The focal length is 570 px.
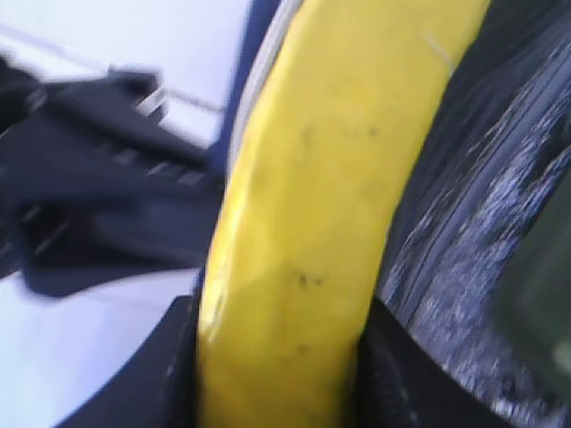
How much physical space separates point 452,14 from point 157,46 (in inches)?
26.60

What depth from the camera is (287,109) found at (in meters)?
0.09

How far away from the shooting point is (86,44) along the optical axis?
0.72 meters

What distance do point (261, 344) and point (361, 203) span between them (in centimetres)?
2.8

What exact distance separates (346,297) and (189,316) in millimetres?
29

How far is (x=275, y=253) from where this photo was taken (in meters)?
0.09

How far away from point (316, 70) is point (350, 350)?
4.5cm

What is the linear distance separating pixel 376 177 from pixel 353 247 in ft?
0.04

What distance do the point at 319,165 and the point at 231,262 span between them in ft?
0.07

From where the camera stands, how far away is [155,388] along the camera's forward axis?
3.17 inches

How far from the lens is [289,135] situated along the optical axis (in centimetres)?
8.9

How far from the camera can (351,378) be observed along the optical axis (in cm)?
9.5

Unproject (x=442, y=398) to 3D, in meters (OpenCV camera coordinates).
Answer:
(0.021, 0.025, 0.079)

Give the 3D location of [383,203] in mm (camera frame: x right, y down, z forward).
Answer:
(16, -2, 93)

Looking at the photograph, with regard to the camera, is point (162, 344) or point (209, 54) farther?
point (209, 54)

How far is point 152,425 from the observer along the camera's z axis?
72mm

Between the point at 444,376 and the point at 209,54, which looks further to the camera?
the point at 209,54

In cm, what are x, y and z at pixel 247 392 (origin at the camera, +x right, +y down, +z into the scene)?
(-0.6, 2.8, 9.0)

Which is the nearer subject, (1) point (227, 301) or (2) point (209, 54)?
(1) point (227, 301)

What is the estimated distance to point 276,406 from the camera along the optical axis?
0.09 metres

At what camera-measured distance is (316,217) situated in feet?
0.30
